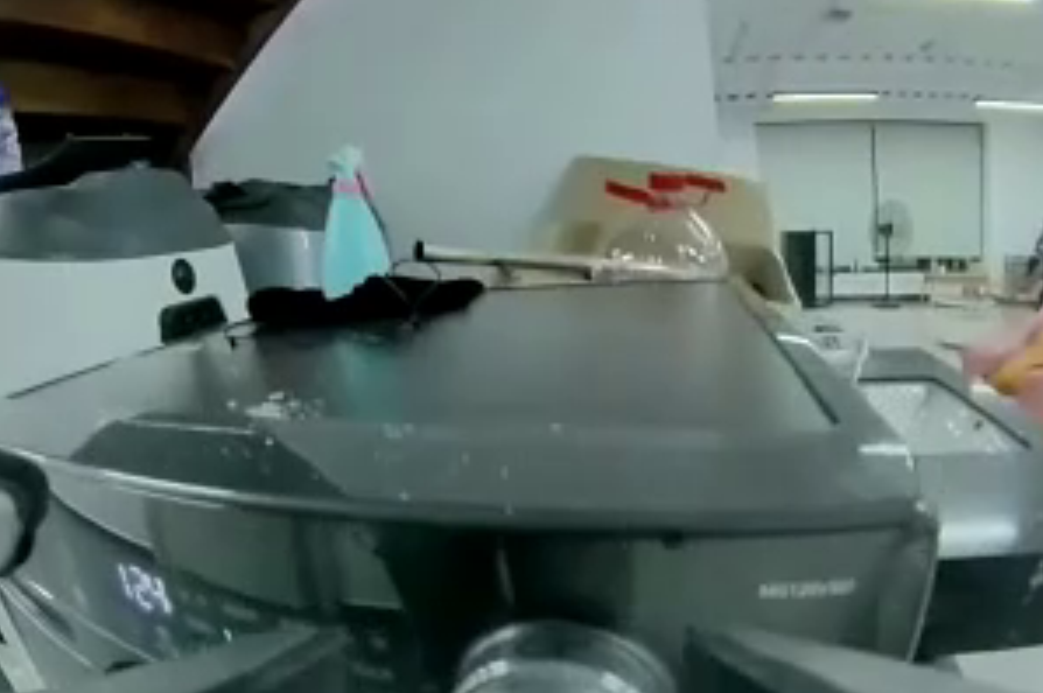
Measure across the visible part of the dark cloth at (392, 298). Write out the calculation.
Real size ≈ 26.4 cm
Opposite edges: (250, 313), (480, 290)
Apparent size = √((480 - 250)² + (313 - 290)²) = 231 px
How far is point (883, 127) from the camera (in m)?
5.11
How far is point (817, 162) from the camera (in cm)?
552.0
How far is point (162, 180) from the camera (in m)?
0.68
